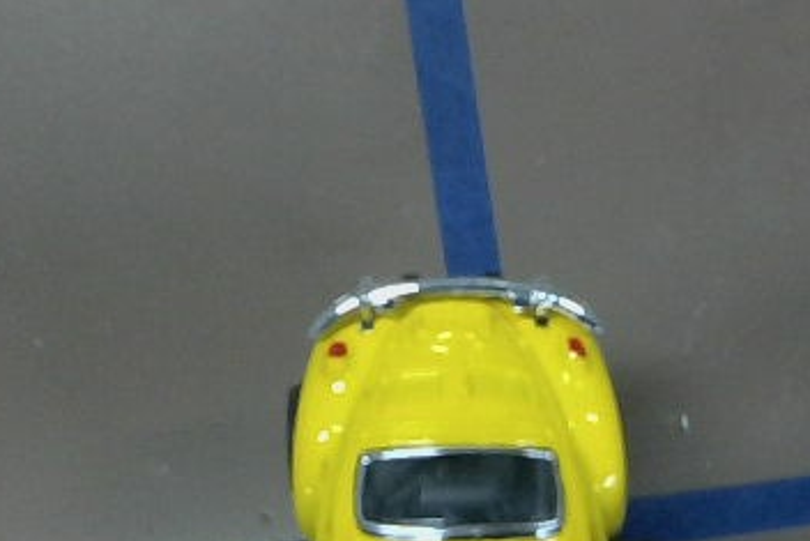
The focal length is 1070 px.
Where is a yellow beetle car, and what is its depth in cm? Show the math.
Location: (459, 443)
Endpoints: (300, 524), (620, 524)
Size in the image = 620 - 300 = 320 px
Actual size ≈ 4.7 cm
Distance from the camera = focal length · actual size / size in the image = 1070 · 4.7 / 320 = 15.7 cm
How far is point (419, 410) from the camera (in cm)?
15.2
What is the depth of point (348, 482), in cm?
14.9
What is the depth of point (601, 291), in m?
0.194
